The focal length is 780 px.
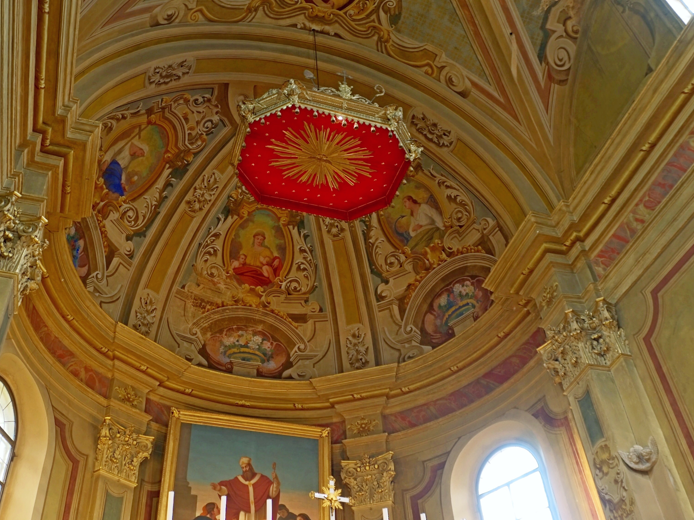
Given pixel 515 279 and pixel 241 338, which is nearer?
pixel 515 279

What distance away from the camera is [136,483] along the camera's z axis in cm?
920

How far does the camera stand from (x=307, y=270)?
12.4 metres

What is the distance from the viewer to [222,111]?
11344 mm

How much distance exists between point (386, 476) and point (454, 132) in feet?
15.2

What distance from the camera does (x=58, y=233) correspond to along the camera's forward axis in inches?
337

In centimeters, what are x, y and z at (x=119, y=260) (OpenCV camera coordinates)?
(-319, 0, 1083)

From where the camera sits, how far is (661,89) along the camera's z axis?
750 centimetres

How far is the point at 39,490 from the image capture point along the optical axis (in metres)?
8.25

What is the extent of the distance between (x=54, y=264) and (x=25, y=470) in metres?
2.27

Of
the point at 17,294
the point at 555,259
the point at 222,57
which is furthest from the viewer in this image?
the point at 222,57

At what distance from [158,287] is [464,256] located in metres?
4.47

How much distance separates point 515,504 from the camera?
9.20 metres

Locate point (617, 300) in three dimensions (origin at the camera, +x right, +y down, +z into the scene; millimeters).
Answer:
(2785, 417, 8171)

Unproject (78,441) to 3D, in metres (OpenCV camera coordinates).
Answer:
(-3.10, 2.10, 8.98)

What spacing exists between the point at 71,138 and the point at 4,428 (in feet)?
10.9

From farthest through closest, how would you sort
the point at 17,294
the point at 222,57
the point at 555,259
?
the point at 222,57 > the point at 555,259 > the point at 17,294

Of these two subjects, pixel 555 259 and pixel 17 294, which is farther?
pixel 555 259

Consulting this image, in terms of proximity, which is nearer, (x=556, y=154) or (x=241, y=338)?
(x=556, y=154)

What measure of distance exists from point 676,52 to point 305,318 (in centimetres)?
677

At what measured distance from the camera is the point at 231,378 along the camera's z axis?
1107 centimetres

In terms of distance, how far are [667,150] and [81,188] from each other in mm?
5788

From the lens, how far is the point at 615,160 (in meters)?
8.14
